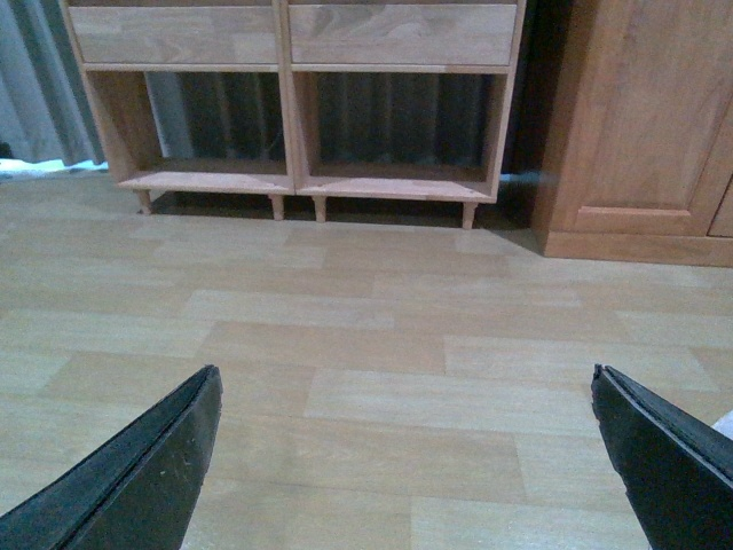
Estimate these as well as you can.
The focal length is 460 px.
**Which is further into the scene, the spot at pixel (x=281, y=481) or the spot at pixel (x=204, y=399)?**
The more distant is the spot at pixel (x=281, y=481).

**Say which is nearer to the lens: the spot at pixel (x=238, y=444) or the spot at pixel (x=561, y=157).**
The spot at pixel (x=238, y=444), I think.

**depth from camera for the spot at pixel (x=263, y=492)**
I'd say 0.643 metres.

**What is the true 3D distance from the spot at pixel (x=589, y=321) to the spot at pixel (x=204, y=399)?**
Close to 1.018 metres.

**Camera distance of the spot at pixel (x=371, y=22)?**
It's about 1.046 metres away.

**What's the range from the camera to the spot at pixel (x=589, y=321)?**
It's about 0.970 metres away.

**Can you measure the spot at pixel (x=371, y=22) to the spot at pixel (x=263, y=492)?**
Somewhere around 0.995 metres.

